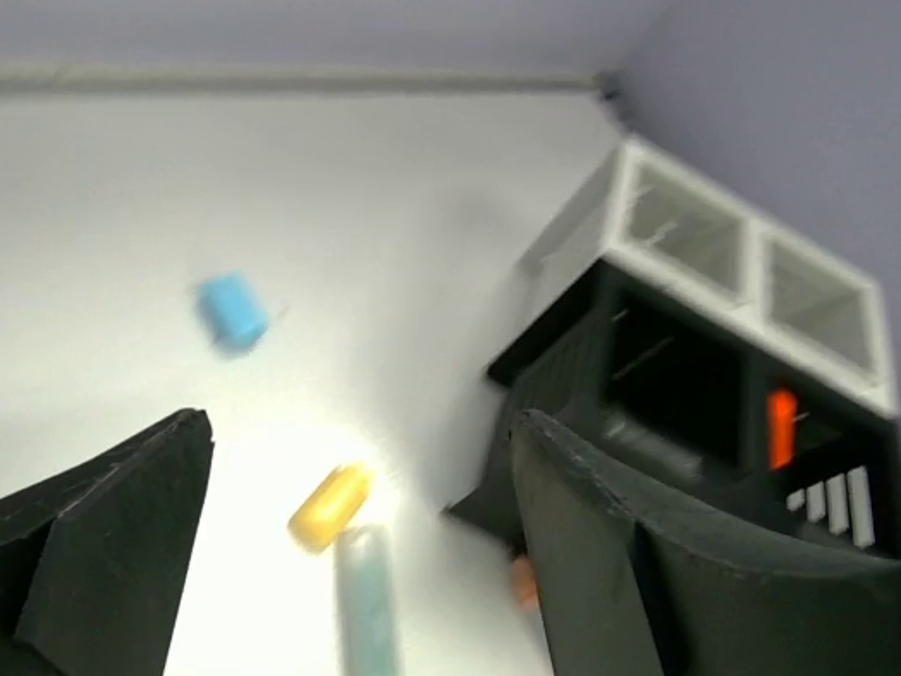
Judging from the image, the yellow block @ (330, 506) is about 51 mm long.
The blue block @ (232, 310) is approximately 30 mm in width.
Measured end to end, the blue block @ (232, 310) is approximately 44 mm.
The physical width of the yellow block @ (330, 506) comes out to 24 mm.
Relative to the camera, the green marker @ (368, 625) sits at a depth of 330 mm.
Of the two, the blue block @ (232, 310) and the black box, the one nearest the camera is the black box.
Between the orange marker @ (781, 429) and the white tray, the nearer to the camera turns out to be the orange marker.
